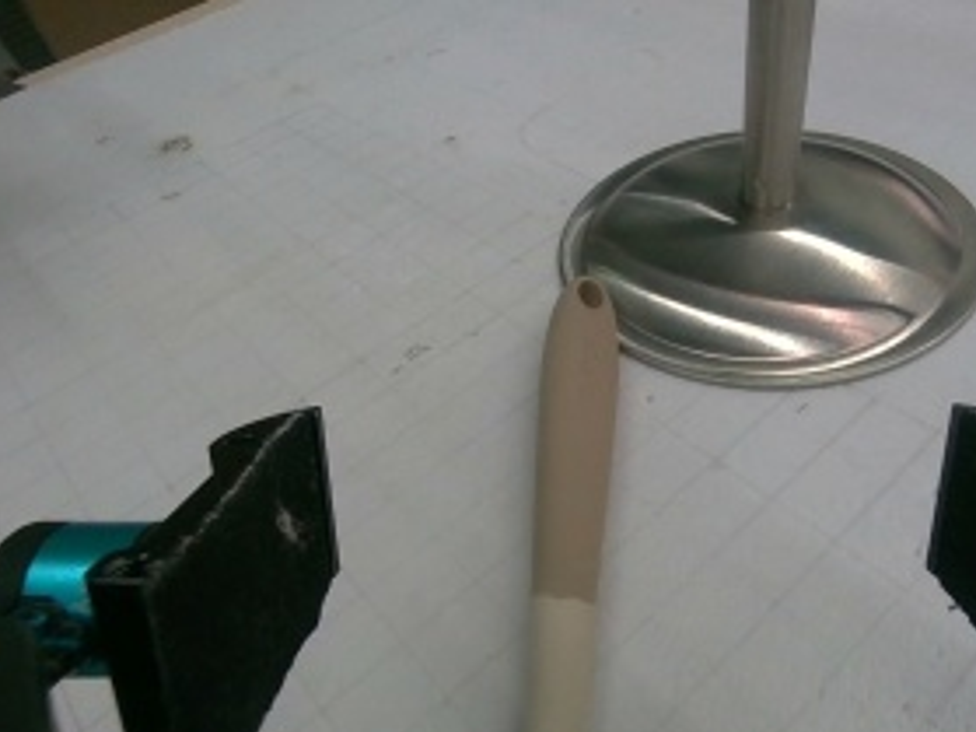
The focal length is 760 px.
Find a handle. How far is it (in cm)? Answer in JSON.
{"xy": [582, 355], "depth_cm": 22.6}
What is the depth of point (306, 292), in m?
0.294
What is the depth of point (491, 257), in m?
0.292
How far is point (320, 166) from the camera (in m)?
0.362
